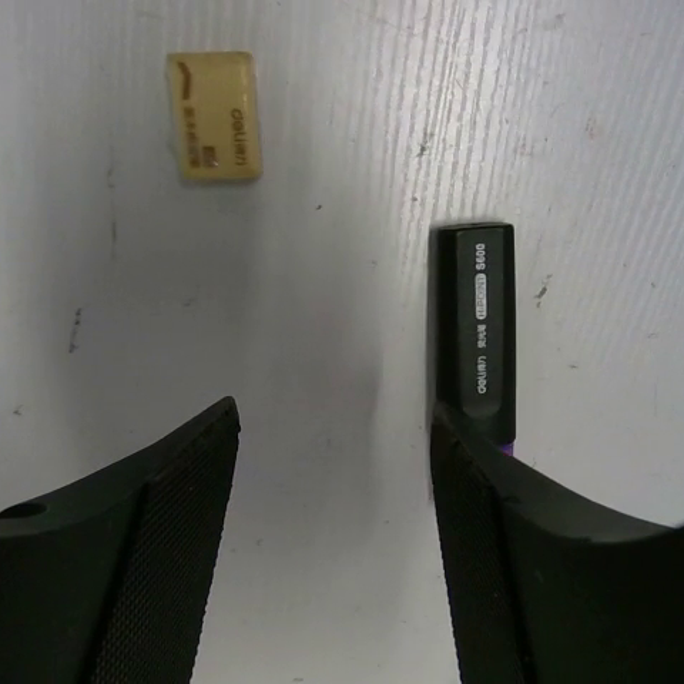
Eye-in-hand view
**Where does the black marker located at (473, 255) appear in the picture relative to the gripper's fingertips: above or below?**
Above.

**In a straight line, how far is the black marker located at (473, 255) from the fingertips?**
6.5 centimetres.

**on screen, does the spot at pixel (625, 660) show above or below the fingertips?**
Below.

